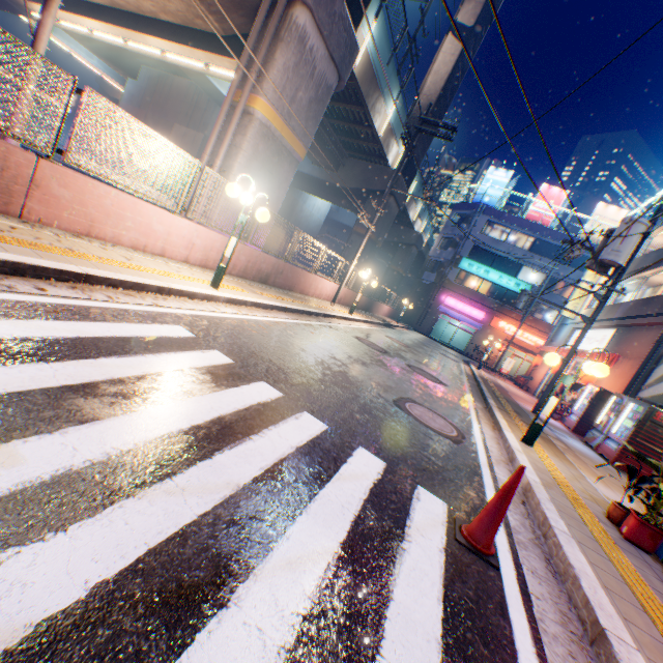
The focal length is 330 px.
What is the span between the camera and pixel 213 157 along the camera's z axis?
10.6 m

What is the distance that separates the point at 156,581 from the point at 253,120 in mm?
11562

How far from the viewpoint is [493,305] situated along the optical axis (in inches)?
1444

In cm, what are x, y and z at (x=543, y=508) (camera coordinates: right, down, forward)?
(257, 214, 402)

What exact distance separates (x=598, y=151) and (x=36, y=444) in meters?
103

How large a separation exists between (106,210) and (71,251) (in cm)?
157

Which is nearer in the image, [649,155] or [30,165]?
[30,165]

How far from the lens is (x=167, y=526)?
179 cm

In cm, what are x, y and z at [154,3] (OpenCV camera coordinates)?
(-612, -1136, 1148)

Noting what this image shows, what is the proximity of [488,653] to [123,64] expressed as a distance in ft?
112

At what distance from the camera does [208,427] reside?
2797 mm

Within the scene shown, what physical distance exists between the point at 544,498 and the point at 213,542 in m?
4.39

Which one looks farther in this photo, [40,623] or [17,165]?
[17,165]

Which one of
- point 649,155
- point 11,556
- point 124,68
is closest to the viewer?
point 11,556

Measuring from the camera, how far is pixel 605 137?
73312 millimetres

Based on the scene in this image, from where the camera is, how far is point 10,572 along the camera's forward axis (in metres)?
1.31

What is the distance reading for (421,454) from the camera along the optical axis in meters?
4.41

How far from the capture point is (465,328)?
40781 millimetres

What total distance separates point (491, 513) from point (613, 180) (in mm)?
98616

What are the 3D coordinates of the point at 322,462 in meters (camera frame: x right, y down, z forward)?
(-0.08, 1.23, 3.11)

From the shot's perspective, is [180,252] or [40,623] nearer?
[40,623]

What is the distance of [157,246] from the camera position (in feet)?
23.9

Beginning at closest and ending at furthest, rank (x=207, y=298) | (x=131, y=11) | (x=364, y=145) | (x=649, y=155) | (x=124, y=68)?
1. (x=207, y=298)
2. (x=131, y=11)
3. (x=364, y=145)
4. (x=124, y=68)
5. (x=649, y=155)
